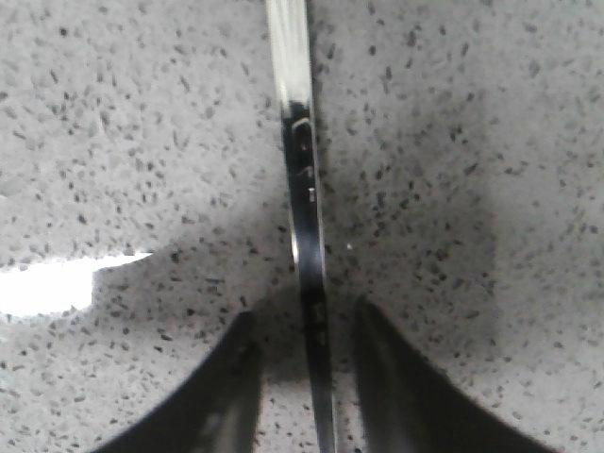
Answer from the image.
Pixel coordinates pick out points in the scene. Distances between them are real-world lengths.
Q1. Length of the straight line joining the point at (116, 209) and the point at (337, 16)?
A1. about 2.8 inches

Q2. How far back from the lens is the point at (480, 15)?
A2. about 4.4 inches

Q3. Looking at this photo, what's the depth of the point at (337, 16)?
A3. about 4.3 inches

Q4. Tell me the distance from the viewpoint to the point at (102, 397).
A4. about 4.9 inches

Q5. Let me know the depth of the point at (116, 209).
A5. about 4.5 inches

